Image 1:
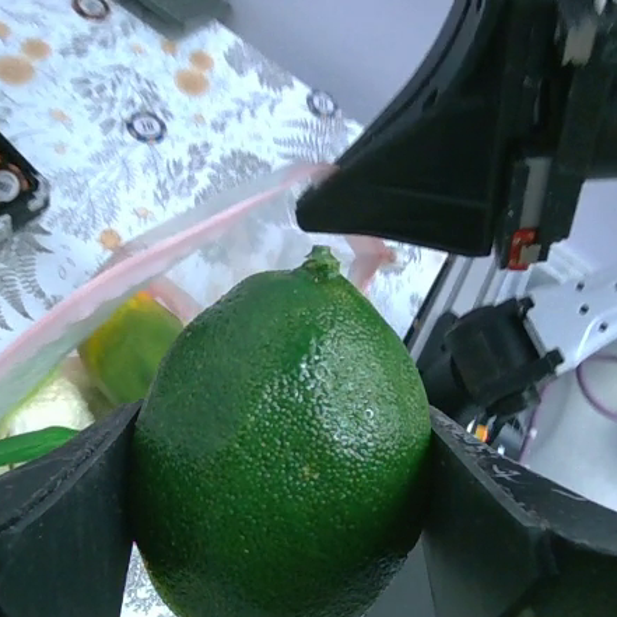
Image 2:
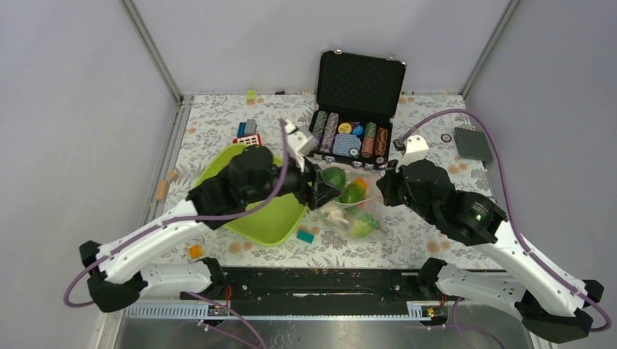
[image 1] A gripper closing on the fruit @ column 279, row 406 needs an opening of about 2.6 in.
